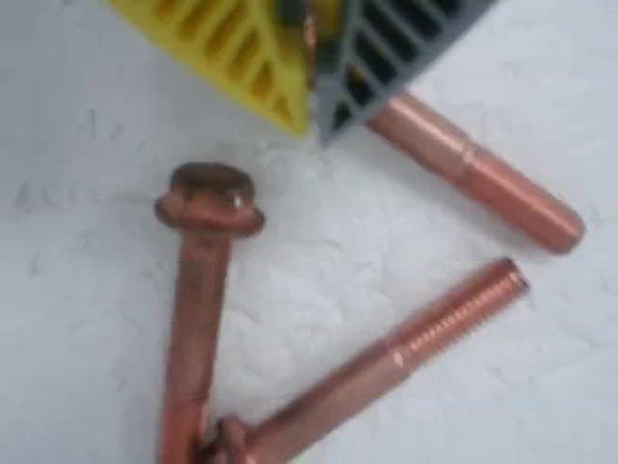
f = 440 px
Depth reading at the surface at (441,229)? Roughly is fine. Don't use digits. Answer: fourteen centimetres
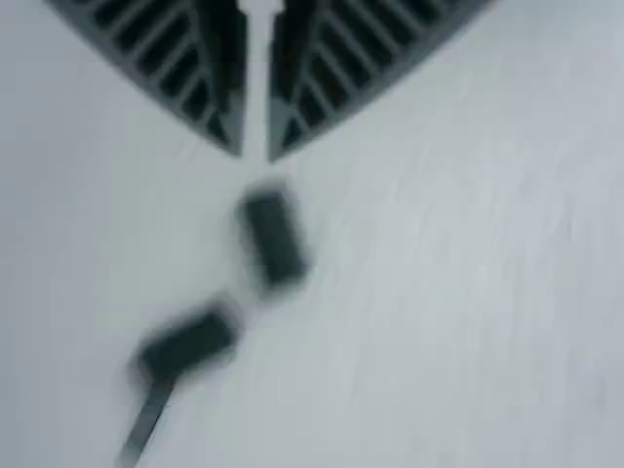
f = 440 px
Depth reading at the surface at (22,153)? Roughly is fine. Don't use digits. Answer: thirty-one centimetres
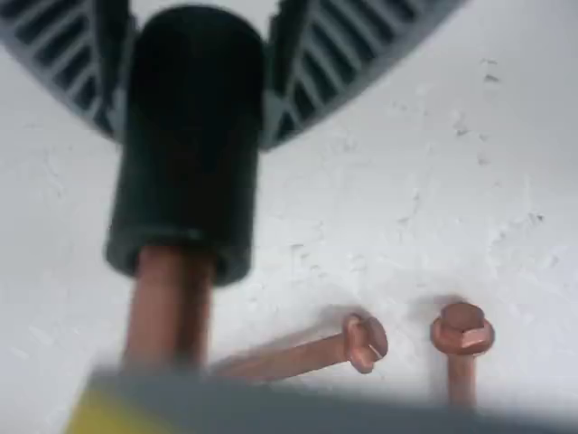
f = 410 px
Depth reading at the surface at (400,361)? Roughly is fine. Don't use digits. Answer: twenty-three centimetres
